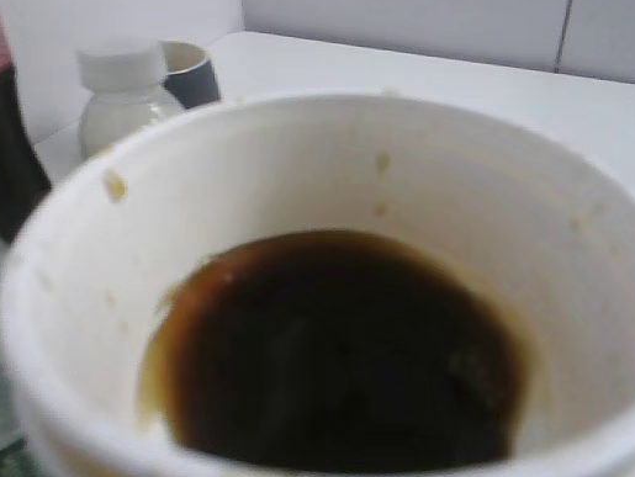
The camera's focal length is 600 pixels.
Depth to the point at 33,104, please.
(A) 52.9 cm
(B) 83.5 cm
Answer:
(A)
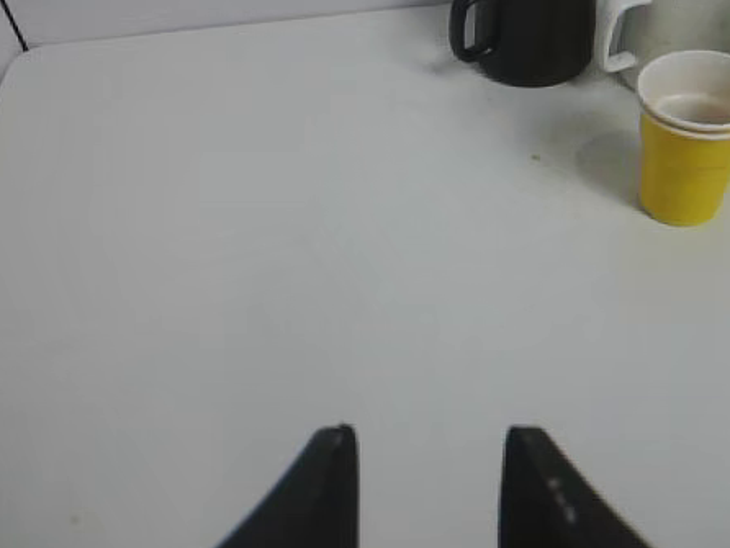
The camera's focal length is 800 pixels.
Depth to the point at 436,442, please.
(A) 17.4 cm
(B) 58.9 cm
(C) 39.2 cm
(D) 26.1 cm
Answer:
(C)
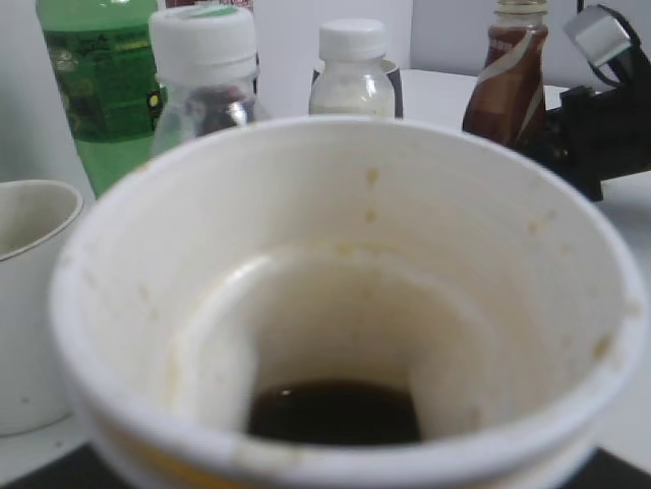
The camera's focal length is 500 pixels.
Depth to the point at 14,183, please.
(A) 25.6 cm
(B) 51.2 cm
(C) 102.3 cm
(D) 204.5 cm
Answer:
(A)
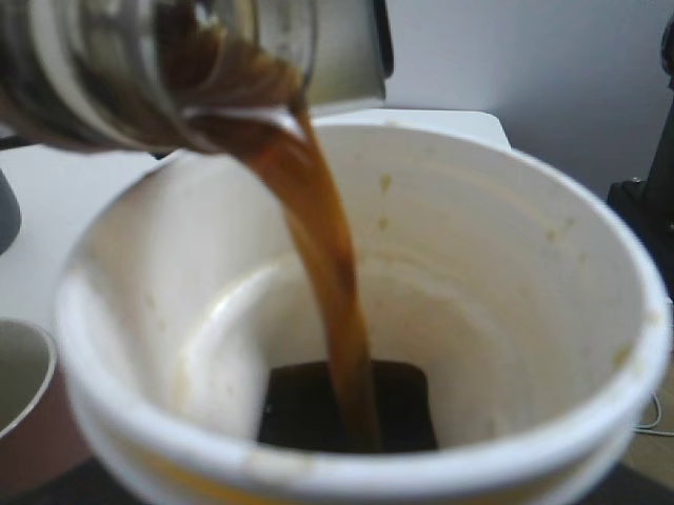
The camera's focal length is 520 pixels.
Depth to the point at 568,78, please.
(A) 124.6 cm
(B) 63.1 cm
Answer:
(B)
